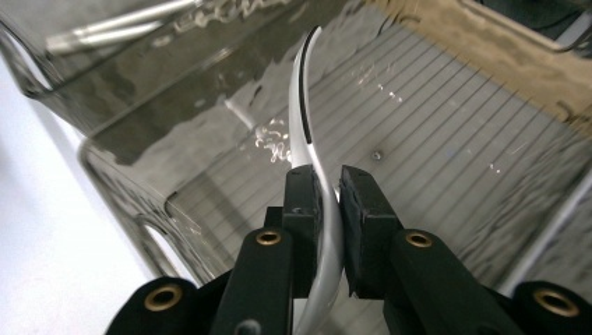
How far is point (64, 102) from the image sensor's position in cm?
15.3

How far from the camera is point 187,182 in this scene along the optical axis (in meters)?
0.207

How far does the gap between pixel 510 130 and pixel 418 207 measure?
0.293 feet

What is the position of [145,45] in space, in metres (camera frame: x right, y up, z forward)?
(-0.079, 0.065, 0.160)

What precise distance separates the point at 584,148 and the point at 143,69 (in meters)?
0.275

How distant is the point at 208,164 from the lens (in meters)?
0.211

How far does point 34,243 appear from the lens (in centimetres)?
19.6

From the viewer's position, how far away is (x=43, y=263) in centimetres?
19.0

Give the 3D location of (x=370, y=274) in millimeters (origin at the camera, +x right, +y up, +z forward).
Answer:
(19, -27, 75)

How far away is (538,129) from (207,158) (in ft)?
0.750

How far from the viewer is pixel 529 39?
0.208 metres

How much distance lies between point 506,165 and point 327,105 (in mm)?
126

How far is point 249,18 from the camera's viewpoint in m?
0.192

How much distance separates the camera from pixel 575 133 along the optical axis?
0.664 ft

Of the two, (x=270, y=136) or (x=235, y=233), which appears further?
(x=270, y=136)

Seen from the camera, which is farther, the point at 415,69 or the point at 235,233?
the point at 415,69

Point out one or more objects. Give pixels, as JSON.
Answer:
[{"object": "spoon", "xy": [305, 119]}]

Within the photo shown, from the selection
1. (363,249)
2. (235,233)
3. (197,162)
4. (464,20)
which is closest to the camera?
(363,249)
